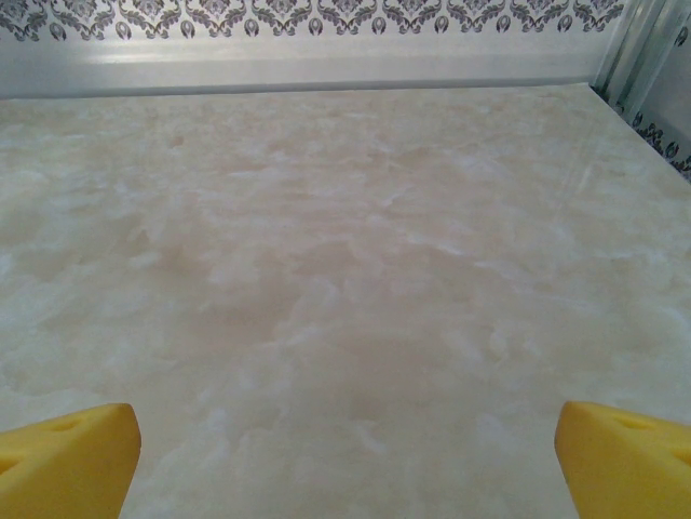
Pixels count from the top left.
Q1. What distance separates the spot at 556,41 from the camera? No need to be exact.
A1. about 42 cm

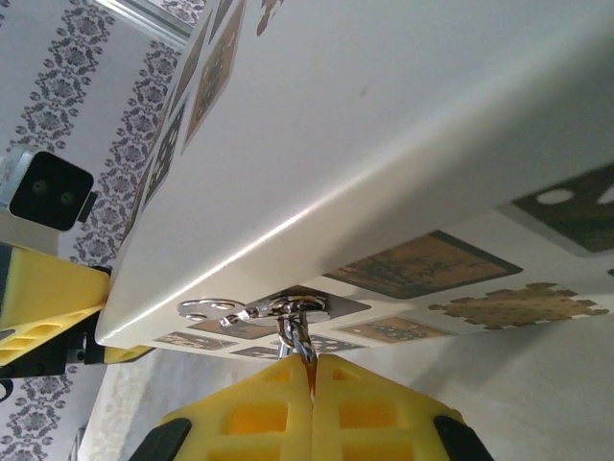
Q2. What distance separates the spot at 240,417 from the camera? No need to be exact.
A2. about 7 cm

